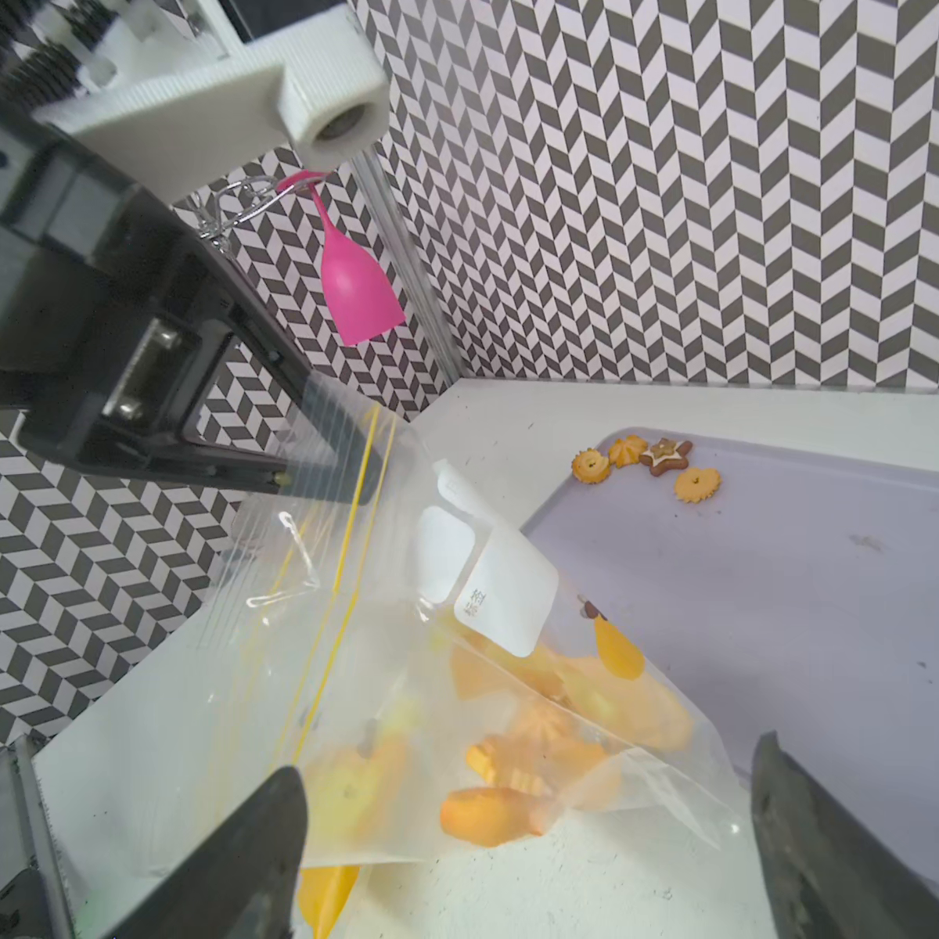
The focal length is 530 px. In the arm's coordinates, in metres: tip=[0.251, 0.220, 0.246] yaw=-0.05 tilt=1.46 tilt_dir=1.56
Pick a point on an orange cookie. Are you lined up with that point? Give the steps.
Orange cookie: at (696, 483)
Spot straight below the gripper: below the image
Gap right in the image ≈ 0.132 m
Gap up in the image ≈ 0.341 m
Image right, in the arm's axes = (cos(yaw), sin(yaw)) = (cos(-0.05), sin(-0.05)) = (0.999, -0.050)
Image up, in the arm's axes = (-sin(yaw), cos(yaw)) = (0.050, 0.999)
Move = gap right × image right + gap up × image up = 0.132 × (0.999, -0.050) + 0.341 × (0.050, 0.999) = (0.149, 0.334) m
Target = tip + move = (0.251, 0.220) + (0.149, 0.334) = (0.400, 0.554) m
Length of the move = √(0.149² + 0.334²) = 0.366 m
Lined up (within 0.02 m)? 0.366 ≥ 0.02, so no
